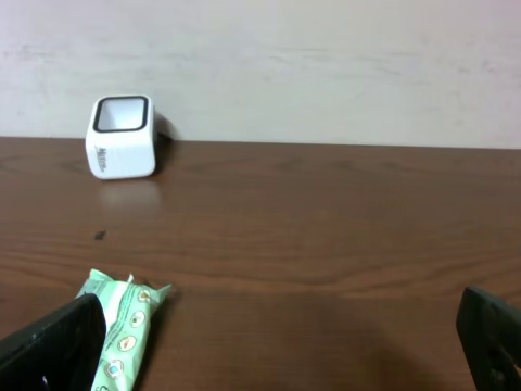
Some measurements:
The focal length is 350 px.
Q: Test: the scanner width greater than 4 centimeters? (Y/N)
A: Y
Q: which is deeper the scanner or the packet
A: the scanner
